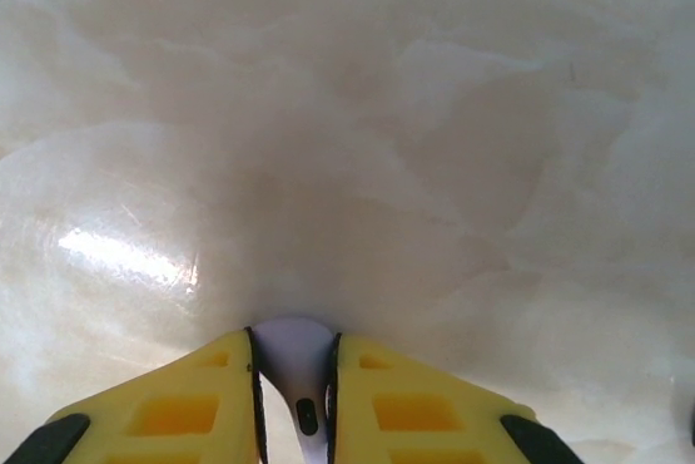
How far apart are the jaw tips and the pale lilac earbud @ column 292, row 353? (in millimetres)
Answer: 2
